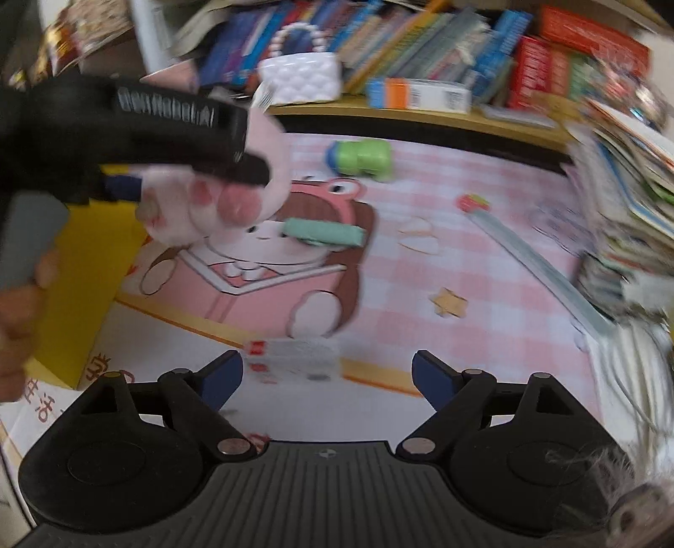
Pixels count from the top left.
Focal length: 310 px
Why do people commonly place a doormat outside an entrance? A doormat allows people to wipe dirt and moisture from their shoes before entering.
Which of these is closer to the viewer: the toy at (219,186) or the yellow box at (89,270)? Of the toy at (219,186) and the yellow box at (89,270), the shallower in depth is the toy.
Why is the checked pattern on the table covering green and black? The checked pattern is actually pink and white, not green and black.
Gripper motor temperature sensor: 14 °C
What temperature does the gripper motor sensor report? The gripper motor sensor reports a temperature of 14 °C.
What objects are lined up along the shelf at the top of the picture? A row of books.
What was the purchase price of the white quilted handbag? The photo cannot show that.
